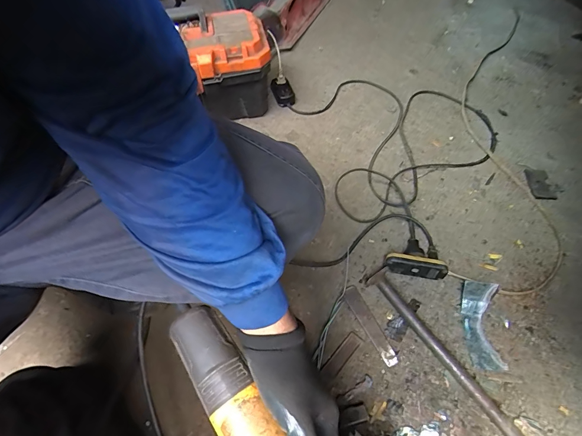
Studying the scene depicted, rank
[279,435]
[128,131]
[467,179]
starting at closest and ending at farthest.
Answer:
[128,131] < [279,435] < [467,179]

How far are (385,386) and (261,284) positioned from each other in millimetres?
375

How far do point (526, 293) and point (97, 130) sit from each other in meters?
0.724

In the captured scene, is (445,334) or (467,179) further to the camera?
(467,179)

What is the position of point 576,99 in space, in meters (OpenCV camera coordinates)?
(0.840, -0.348, 0.990)

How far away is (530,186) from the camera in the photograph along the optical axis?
0.782 meters

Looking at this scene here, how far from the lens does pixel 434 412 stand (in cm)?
52.5

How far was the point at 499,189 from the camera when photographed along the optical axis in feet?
2.560

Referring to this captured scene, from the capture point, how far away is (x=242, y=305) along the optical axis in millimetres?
300

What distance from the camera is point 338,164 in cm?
81.2

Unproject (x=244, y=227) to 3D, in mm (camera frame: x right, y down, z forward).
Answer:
(-41, 8, 301)

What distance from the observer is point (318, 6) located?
1.113 meters

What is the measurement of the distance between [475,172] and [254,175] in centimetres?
65.9

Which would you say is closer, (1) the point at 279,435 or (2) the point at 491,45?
(1) the point at 279,435

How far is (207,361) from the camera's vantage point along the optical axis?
338 millimetres

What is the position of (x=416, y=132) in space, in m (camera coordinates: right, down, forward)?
(0.333, -0.226, 0.893)

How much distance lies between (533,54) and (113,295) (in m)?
1.428

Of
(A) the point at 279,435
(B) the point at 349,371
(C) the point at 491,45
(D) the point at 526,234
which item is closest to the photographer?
(A) the point at 279,435

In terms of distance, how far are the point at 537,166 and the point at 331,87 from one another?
57.7cm

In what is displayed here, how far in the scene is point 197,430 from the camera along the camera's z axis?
1.709ft

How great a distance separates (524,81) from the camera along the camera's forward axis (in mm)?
1024

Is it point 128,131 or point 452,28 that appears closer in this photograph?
point 128,131

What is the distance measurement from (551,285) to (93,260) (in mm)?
761
